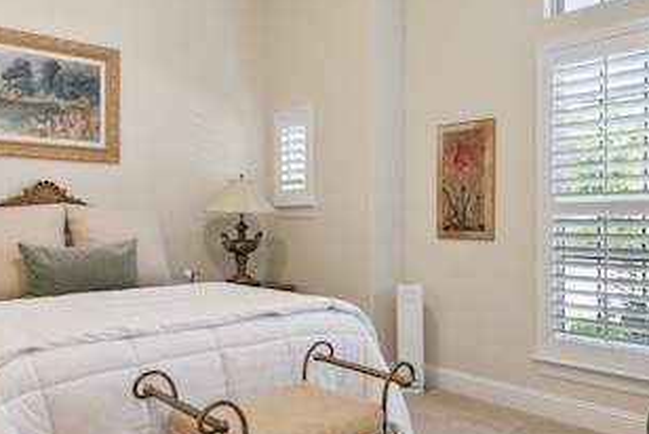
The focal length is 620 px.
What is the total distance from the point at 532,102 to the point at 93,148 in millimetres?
2821

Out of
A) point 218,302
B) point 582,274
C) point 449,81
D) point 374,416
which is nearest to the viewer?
point 374,416

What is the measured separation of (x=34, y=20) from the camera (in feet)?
13.0

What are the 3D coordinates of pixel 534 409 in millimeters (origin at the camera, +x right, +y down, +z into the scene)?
(1211, 1113, 3631)

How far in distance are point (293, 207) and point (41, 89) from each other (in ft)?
6.37

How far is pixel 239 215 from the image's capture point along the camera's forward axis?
4.89 m

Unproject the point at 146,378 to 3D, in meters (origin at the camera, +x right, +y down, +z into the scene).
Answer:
(-0.62, 0.56, 2.19)

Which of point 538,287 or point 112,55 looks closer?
point 538,287

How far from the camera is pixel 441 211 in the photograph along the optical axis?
4.14 m

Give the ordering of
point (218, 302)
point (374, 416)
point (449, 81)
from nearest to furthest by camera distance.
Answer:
point (374, 416)
point (218, 302)
point (449, 81)

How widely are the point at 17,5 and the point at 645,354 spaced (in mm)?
4135

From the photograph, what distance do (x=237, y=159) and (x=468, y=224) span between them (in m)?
1.96

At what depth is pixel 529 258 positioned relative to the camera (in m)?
3.66

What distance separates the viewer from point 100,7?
424 cm

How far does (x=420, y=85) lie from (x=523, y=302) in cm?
160

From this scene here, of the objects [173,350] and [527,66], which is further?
[527,66]

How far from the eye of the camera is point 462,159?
13.1 ft

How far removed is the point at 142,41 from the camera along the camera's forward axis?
4438 mm

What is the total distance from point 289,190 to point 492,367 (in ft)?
6.57

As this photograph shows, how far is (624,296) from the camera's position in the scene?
3229mm

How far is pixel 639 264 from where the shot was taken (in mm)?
3177

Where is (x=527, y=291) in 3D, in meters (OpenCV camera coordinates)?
(1.19, 0.44, 3.68)

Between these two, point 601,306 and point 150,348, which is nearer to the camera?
point 150,348
